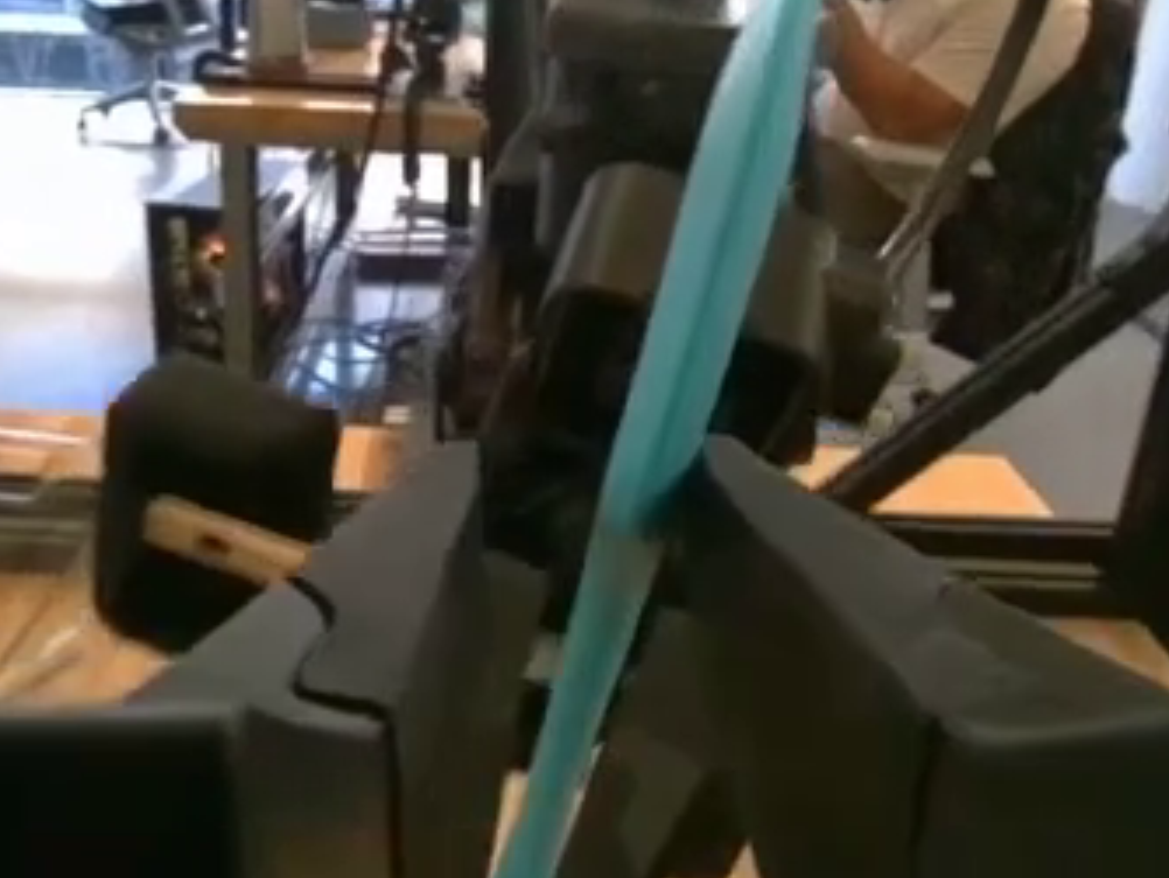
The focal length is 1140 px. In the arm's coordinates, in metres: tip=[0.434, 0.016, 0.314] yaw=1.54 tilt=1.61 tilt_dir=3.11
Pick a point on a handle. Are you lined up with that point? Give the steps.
Handle: at (705, 250)
Spot straight below the gripper: (577, 590)
Offset right in the image ≈ 0.007 m
Offset up in the image ≈ -0.008 m, after correcting for the viewing angle (in raw pixels, the point is above the landing spot)
Image right, in the arm's axes = (cos(yaw), sin(yaw)) = (cos(1.54), sin(1.54)) = (0.031, 1.000)
Image up, in the arm's axes = (-sin(yaw), cos(yaw)) = (-1.000, 0.031)
Move = offset right * image right + offset up * image up = 0.007 * (0.031, 1.000) + (-0.008) * (-1.000, 0.031) = (0.008, 0.007) m
Target = tip + move = (0.434, 0.016) + (0.008, 0.007) = (0.442, 0.023) m
Distance to move = sqrt(0.008^2 + 0.007^2) = 0.011 m
Lined up (within 0.02 m)? 0.011 < 0.02, so yes
